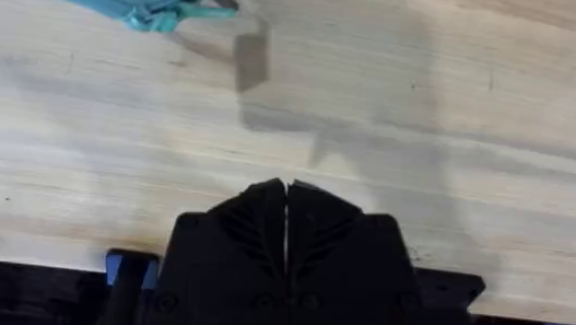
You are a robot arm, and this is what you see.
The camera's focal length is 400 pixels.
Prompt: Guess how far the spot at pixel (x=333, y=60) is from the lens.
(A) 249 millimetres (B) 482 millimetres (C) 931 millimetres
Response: (A)

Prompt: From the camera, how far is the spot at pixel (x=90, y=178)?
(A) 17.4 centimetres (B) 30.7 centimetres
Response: (B)

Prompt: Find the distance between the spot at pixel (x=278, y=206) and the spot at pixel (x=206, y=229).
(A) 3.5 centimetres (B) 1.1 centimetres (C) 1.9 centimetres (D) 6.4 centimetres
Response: (A)

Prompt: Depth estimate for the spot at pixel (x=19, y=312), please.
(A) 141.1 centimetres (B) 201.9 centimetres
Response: (B)

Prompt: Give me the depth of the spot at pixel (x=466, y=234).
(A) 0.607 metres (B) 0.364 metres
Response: (B)

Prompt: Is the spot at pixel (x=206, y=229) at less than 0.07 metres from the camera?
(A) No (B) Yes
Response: (A)

